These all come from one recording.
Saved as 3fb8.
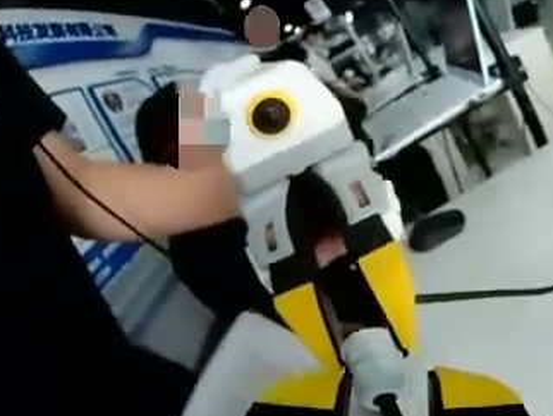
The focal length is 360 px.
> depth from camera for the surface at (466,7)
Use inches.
18.8
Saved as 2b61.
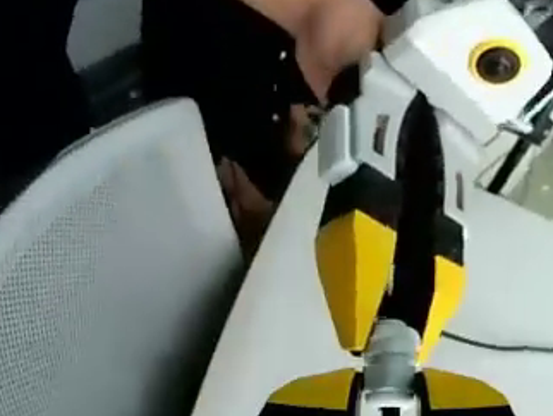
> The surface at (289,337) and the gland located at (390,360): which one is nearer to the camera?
gland located at (390,360)
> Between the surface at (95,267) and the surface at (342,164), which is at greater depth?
surface at (95,267)
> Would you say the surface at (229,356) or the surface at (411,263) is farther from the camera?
surface at (229,356)
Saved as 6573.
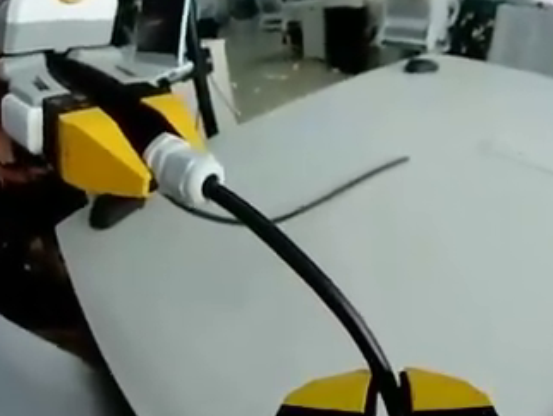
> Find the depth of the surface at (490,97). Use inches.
27.1
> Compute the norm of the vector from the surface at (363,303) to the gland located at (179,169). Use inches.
9.3
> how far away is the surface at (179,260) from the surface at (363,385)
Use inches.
13.7
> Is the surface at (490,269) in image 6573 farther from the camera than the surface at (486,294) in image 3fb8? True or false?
false
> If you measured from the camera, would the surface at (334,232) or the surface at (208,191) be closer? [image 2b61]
surface at (334,232)
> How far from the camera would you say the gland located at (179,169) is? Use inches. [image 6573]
5.3
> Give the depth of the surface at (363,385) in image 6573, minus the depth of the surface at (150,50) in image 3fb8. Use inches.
-91.8
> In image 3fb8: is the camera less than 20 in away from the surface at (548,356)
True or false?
true
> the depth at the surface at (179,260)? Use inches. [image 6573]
16.2
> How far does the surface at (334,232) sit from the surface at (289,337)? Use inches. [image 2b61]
9.4
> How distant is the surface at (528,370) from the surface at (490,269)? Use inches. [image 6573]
4.8
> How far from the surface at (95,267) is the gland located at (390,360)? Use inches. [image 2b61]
9.7
